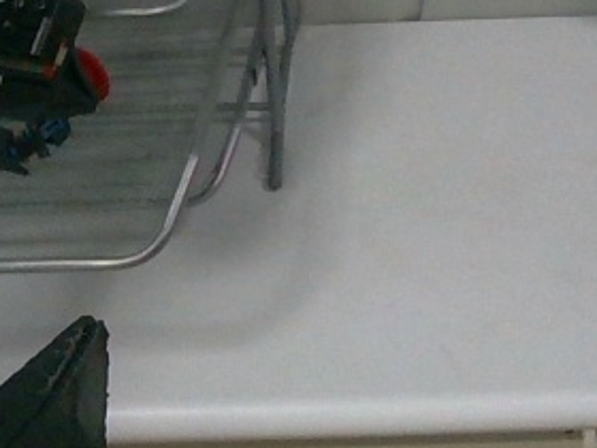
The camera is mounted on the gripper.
Operator: Guess how far the surface at <13, 382> is from the lens. (in cm) Digits only.
Robot: 8.8
Operator: Please report the distance between the lens and the button near <39, 107>. (in cm) Digits only.
Robot: 44.1
Operator: In this picture, how far from the camera is the surface at <267, 220>? (in cm) Digits only.
Robot: 56.6
